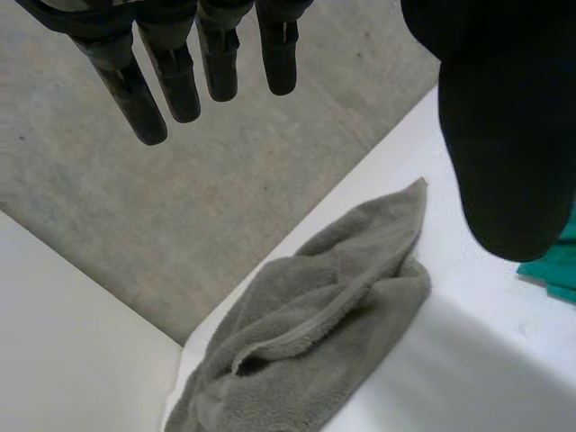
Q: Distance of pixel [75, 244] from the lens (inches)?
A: About 26.0 inches
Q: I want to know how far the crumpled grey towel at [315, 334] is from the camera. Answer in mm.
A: About 295 millimeters
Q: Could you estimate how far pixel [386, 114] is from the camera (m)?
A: About 0.710 meters
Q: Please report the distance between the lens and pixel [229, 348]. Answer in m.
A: About 0.347 meters
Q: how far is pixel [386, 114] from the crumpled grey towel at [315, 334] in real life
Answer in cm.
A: About 54.4 centimeters
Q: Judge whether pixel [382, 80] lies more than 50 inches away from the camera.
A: No
